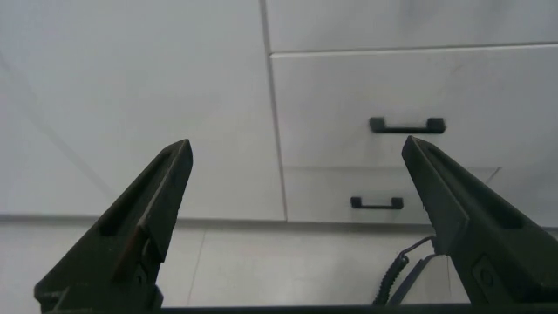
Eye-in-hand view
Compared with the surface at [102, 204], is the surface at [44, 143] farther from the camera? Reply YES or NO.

NO

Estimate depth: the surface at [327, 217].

Depth: 0.607 metres.

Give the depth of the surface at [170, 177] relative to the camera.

0.101 metres or so.

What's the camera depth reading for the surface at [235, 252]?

Somewhere near 0.721 metres.

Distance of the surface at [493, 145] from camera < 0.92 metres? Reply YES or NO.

YES

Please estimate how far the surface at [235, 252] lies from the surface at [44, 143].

0.464 metres

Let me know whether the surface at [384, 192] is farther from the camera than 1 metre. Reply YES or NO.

NO

